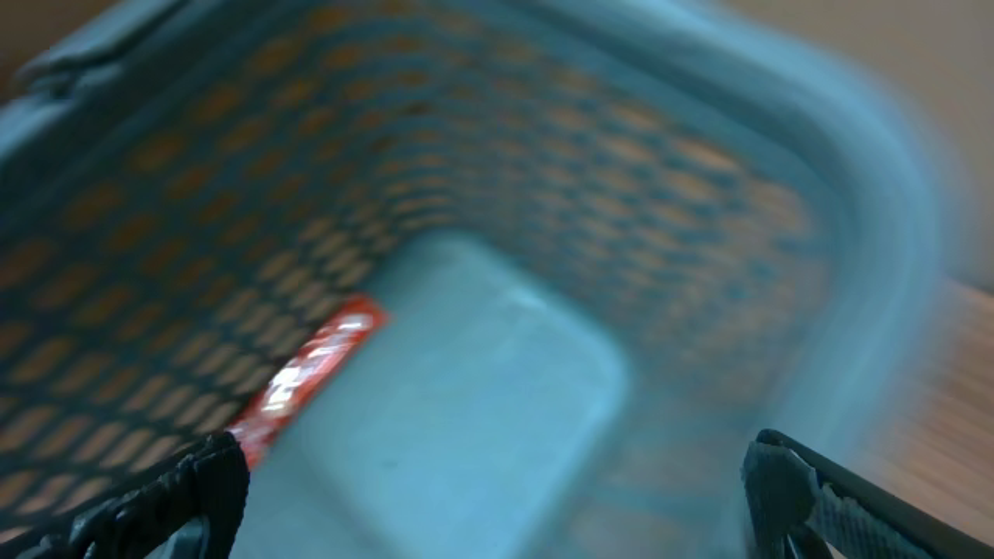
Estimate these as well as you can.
What is the lateral distance, with direction, from the gripper tips to the basket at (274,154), in meters?

0.128 meters to the left

In the image, to point at the basket, up or down for the end effector?

up

Find the distance between the basket and the camera. I need it in meters.

0.288 meters

